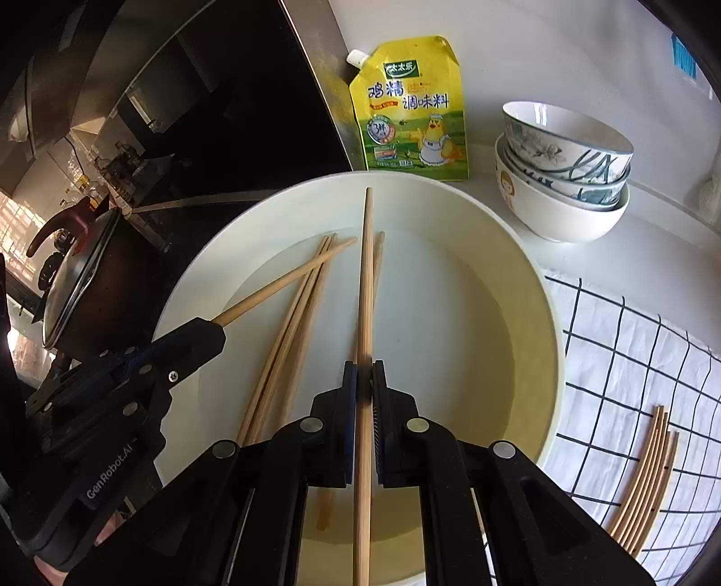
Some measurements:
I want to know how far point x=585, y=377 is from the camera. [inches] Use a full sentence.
In this image, the depth of point x=585, y=377 is roughly 6.2 in.
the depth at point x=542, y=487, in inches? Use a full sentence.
Looking through the camera, point x=542, y=487 is about 1.9 in away.
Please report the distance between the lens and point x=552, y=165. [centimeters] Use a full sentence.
From where the picture was taken, point x=552, y=165 is about 13.9 cm away.
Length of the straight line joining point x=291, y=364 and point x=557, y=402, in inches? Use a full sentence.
In the real scene, point x=291, y=364 and point x=557, y=402 are separated by 7.0 in, point to point.
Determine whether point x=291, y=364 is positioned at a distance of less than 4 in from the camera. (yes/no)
No
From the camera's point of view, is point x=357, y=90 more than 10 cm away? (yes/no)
Yes
